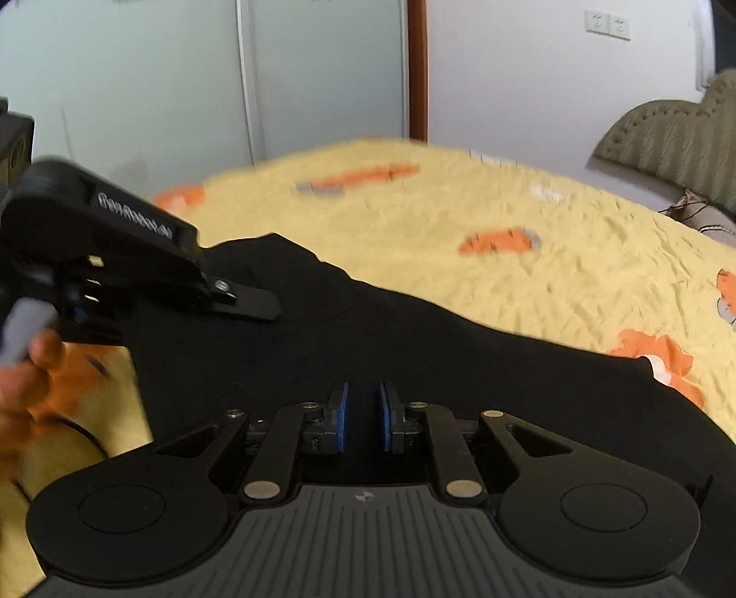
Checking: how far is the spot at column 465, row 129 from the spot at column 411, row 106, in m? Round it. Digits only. 0.25
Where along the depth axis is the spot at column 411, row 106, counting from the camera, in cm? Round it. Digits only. 128
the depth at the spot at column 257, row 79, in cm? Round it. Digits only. 72
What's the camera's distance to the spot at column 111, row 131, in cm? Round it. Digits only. 50
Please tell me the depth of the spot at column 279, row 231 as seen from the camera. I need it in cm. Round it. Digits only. 38
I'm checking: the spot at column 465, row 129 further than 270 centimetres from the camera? no
